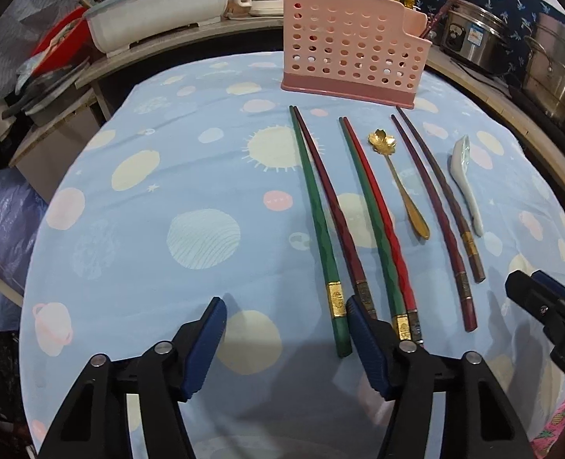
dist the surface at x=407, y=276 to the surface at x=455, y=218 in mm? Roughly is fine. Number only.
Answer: 79
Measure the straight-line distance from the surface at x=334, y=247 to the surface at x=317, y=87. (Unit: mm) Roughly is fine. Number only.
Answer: 228
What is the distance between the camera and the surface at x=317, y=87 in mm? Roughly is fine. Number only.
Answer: 266
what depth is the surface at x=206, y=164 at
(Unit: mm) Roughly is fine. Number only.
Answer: 187
